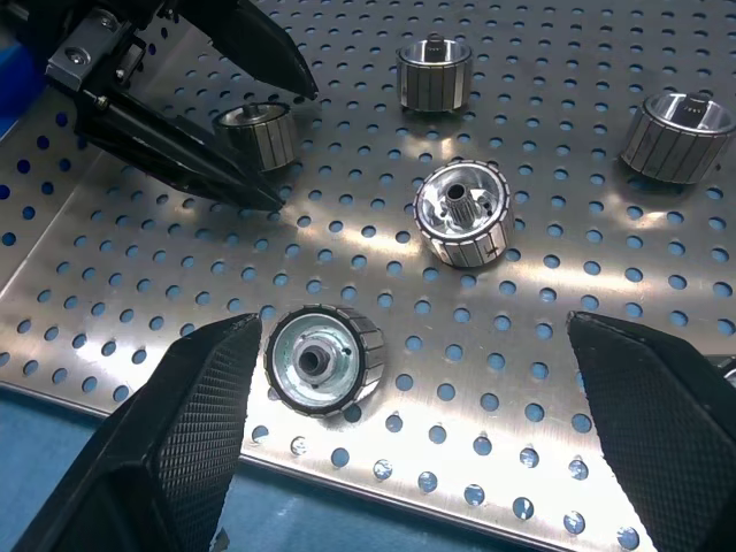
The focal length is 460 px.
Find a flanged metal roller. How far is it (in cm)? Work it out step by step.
Pixel: (435, 66)
Endpoints: (434, 33), (434, 110)
Size in pixels = 110 - 33 = 77 px
True size ≈ 3.7 cm
Depth = focal length · true size / size in pixels = 460 · 3.7 / 77 = 22.1 cm
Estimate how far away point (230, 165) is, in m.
0.185
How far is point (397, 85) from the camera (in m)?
0.240
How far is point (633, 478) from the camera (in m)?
0.078
